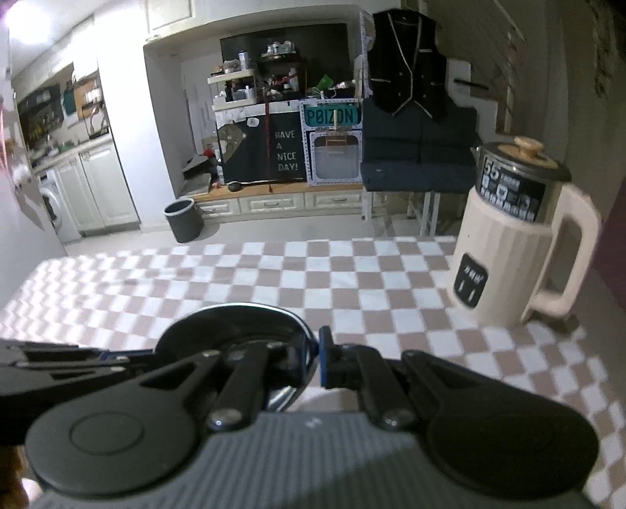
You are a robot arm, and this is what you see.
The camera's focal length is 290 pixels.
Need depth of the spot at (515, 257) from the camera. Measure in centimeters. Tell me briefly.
That's 27.0 cm.
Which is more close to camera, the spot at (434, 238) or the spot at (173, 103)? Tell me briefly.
It's the spot at (434, 238).
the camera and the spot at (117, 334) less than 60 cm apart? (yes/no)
yes
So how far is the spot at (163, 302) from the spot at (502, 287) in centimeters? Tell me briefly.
About 48.4 cm apart.
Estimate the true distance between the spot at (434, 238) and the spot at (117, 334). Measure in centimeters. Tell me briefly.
Best guess: 56.2 cm.
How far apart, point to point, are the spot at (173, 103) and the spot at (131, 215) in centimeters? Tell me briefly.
Close to 102.4 cm.
